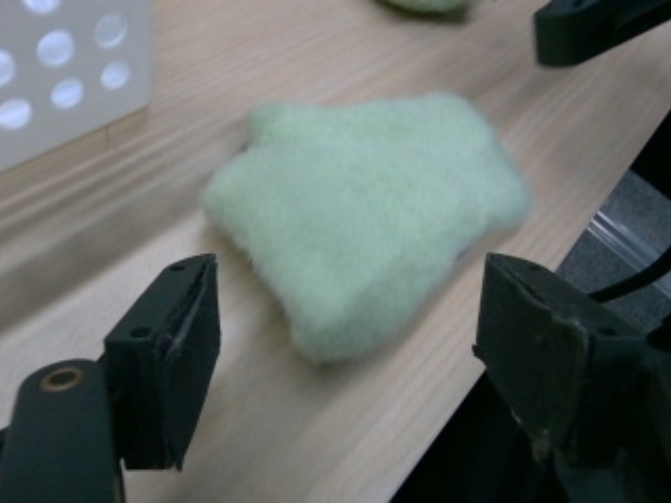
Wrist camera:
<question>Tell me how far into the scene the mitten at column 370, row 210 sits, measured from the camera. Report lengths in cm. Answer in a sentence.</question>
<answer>The image puts the mitten at column 370, row 210 at a depth of 13.0 cm.</answer>
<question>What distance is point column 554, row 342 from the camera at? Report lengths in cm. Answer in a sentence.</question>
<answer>Looking through the camera, point column 554, row 342 is about 7.5 cm away.</answer>
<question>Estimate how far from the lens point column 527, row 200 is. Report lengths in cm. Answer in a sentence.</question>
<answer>Along the camera's viewing axis, point column 527, row 200 is 16.9 cm out.</answer>
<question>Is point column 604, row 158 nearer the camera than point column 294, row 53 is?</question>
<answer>no</answer>
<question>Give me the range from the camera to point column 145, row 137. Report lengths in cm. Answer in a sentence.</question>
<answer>Looking through the camera, point column 145, row 137 is about 14.7 cm away.</answer>
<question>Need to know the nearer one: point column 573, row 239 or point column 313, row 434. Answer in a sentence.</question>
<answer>Weighing point column 573, row 239 against point column 313, row 434 for camera distance, the nearer is point column 313, row 434.</answer>
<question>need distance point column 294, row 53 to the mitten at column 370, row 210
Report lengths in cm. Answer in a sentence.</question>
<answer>From point column 294, row 53 to the mitten at column 370, row 210 it is 9.7 cm.</answer>
